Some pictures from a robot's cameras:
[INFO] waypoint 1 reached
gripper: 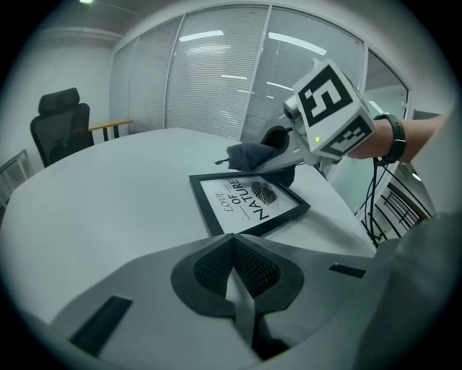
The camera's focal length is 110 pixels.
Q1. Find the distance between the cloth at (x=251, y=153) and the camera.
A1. Roughly 184 millimeters from the viewpoint.

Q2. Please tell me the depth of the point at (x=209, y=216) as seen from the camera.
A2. The point at (x=209, y=216) sits about 139 millimeters away.

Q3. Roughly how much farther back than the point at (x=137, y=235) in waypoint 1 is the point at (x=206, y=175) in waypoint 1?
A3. 121 millimeters.

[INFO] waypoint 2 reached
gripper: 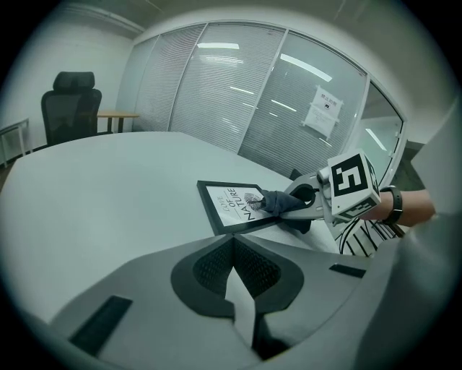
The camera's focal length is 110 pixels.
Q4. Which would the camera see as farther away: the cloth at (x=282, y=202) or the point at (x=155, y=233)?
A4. The cloth at (x=282, y=202), I'd say.

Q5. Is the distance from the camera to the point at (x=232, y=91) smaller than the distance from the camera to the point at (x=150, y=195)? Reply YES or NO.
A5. NO

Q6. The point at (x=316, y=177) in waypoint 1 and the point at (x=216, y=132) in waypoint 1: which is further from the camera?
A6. The point at (x=216, y=132) in waypoint 1, I'd say.

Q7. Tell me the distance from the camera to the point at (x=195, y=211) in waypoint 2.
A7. I'd estimate 185 millimeters.

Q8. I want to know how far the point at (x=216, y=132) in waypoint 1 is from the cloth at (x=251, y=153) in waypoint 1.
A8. Roughly 1218 millimeters.

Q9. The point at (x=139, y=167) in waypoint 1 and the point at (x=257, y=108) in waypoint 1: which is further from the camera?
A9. My answer is the point at (x=257, y=108) in waypoint 1.

